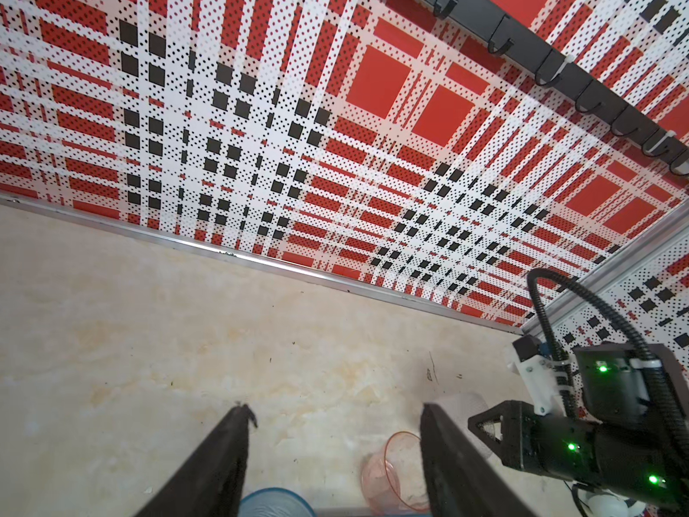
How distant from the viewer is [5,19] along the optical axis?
311 millimetres

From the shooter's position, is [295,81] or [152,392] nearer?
[152,392]

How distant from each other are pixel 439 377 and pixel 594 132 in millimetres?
473

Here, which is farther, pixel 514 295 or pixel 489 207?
pixel 514 295

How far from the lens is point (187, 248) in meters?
0.501

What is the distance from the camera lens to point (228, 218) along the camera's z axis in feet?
1.780

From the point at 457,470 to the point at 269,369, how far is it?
15.70 inches

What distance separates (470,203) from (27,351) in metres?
0.686

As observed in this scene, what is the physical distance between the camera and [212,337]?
0.420m

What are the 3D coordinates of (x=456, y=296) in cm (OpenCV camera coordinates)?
(28.4, 8.9, 75.9)

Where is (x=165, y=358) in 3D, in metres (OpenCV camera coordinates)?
(-0.235, 0.123, 0.375)

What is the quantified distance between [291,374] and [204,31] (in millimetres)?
442

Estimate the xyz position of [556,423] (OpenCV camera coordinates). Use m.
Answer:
(0.224, 0.164, 0.321)

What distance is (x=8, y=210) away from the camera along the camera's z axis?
1.329 ft

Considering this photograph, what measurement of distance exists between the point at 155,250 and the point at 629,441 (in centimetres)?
61.7

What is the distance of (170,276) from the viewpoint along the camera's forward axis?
45.5cm

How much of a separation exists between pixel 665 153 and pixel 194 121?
0.695 m

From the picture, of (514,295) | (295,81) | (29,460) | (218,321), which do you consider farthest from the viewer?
(514,295)

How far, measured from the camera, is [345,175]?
0.509 m

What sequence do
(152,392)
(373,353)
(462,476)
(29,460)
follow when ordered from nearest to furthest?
(462,476) → (29,460) → (152,392) → (373,353)

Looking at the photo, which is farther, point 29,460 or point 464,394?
point 464,394

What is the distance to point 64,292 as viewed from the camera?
371 millimetres

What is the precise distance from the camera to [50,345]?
328 millimetres
